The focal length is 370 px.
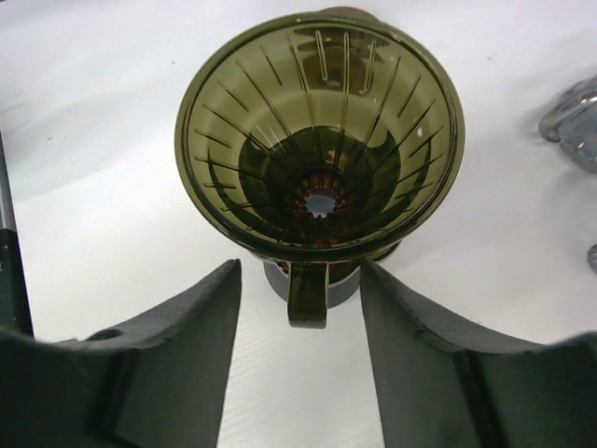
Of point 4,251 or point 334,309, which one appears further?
point 4,251

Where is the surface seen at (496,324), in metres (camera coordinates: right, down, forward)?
(0.164, 0.083, 0.306)

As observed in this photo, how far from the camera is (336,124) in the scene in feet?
0.58

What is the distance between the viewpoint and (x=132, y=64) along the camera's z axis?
16.46 inches

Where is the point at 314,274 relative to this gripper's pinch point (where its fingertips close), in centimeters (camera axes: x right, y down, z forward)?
(0.6, 0.4, 0.6)

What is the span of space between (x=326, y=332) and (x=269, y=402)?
0.07 meters

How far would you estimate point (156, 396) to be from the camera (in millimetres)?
65

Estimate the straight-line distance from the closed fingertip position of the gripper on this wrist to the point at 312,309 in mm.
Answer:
19

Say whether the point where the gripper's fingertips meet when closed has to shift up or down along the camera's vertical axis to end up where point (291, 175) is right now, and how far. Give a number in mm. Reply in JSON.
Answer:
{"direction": "up", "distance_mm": 44}

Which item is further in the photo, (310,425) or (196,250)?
(196,250)

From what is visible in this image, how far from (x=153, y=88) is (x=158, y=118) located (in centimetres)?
4.2

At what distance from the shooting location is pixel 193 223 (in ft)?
1.15

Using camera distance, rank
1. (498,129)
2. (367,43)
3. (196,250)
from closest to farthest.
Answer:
(367,43) → (196,250) → (498,129)

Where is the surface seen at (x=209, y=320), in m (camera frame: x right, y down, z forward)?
(-0.026, 0.026, 0.100)

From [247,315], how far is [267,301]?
0.02m

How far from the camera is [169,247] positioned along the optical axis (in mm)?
343

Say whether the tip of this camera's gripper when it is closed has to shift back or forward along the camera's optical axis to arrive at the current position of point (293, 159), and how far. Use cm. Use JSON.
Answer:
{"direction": "forward", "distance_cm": 4.2}

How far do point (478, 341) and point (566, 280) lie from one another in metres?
0.32

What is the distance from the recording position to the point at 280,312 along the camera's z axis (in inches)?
12.51

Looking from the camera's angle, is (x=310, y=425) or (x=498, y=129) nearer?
(x=310, y=425)

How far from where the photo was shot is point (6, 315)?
0.33 meters

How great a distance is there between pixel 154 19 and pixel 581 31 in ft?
1.62

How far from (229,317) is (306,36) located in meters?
0.12

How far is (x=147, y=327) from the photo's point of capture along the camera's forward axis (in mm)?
81

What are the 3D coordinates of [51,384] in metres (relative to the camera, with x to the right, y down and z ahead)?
(-0.030, 0.019, 0.043)

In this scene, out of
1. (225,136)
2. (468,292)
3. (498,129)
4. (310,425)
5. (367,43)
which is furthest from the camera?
(498,129)

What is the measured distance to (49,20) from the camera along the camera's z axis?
0.45 m
